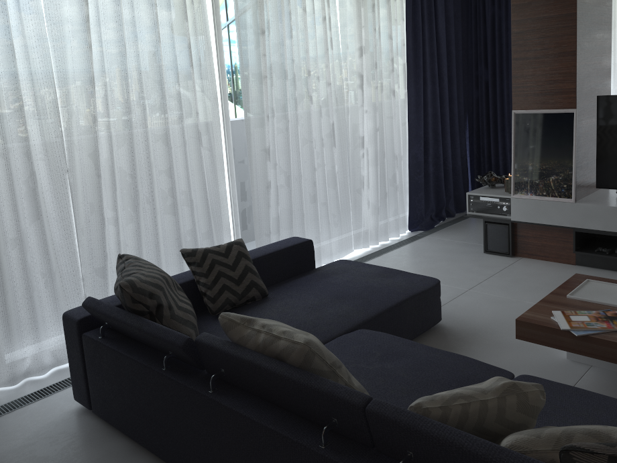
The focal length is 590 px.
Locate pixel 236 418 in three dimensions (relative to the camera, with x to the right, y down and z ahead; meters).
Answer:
(-0.24, 0.63, 2.08)

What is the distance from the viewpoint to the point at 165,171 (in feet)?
12.6

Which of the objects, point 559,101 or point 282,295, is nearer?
point 282,295

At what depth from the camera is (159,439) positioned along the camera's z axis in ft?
8.26

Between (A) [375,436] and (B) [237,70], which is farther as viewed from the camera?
(B) [237,70]

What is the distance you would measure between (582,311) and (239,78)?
284cm

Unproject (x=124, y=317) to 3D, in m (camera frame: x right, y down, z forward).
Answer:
(-0.79, 0.36, 2.58)

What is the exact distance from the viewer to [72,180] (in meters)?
3.40

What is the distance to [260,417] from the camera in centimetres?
202

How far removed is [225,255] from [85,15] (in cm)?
156

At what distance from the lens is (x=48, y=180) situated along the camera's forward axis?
331cm

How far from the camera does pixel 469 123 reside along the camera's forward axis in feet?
21.2

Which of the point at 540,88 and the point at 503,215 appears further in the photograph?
the point at 503,215

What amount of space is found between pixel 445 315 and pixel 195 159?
1942 millimetres

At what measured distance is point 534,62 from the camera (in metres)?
4.41

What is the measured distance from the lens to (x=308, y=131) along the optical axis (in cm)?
465

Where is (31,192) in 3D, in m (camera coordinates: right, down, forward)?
(-1.49, -0.21, 3.23)

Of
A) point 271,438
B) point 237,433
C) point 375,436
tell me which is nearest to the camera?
point 375,436

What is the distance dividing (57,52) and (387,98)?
3.02 m

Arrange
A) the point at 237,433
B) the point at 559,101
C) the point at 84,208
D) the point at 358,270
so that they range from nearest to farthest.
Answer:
the point at 237,433
the point at 84,208
the point at 358,270
the point at 559,101

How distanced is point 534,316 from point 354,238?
250 centimetres

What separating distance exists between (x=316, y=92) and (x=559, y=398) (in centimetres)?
312

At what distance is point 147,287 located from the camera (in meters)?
2.62
